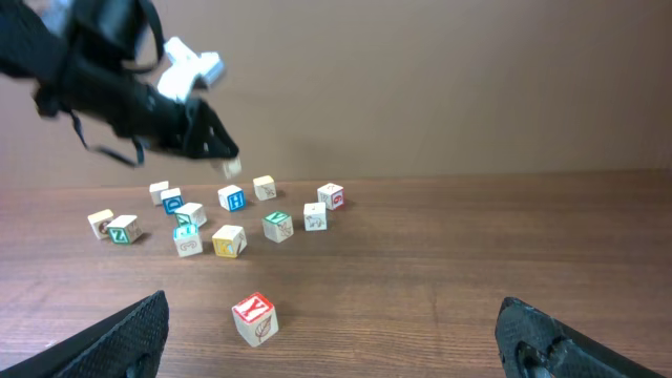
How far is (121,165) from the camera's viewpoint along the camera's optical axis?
26.71 inches

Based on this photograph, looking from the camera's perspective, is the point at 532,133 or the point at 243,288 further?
the point at 532,133

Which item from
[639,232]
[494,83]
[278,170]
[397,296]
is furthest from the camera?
[278,170]

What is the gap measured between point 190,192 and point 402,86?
0.43 m

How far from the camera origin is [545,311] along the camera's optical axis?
0.33m

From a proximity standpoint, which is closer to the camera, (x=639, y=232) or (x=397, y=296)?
(x=397, y=296)

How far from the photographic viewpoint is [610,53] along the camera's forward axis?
1.713 feet

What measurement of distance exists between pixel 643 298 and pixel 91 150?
2.862ft

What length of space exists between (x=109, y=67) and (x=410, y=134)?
0.45m

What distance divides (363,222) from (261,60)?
320 millimetres

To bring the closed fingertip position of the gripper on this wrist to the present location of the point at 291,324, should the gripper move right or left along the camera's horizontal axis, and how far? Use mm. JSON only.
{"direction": "left", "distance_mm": 40}

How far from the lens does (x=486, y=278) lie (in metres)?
0.37

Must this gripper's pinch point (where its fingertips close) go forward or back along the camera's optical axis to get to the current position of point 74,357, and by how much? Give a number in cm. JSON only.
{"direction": "back", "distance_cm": 3.3}

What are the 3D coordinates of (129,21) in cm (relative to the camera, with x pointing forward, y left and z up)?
(31.5, 19.0, 15.6)

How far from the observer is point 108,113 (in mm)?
316

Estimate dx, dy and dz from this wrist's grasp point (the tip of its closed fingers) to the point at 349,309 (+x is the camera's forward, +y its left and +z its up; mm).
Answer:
(252, -17, -88)

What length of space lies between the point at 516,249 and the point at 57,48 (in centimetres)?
50.0

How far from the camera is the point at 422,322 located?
0.32 meters

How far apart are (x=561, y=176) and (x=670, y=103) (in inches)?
7.57

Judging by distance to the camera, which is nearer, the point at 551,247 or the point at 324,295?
the point at 324,295

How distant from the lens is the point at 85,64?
29.2cm

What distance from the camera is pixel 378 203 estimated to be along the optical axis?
1.807 ft

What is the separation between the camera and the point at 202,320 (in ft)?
1.14

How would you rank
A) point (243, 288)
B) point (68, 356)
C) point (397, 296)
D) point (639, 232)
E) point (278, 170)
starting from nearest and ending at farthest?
point (68, 356) < point (397, 296) < point (243, 288) < point (639, 232) < point (278, 170)

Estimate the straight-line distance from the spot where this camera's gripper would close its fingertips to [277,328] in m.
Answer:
0.26

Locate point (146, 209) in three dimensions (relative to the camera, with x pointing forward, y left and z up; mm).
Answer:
(592, 325, -36)

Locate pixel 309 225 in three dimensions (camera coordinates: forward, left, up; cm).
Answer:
(48.4, 3.3, -5.2)
